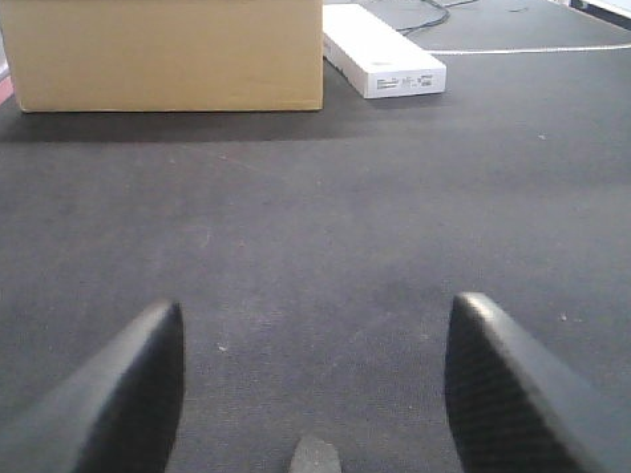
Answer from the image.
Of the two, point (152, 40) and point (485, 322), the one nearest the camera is point (485, 322).
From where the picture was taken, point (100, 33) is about 90.3 centimeters away.
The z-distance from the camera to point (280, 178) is 77.2 centimeters.
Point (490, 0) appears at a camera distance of 177.9 centimeters.
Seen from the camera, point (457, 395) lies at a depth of 11.9 centimeters.
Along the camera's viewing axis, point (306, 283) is 58.3 centimeters out.
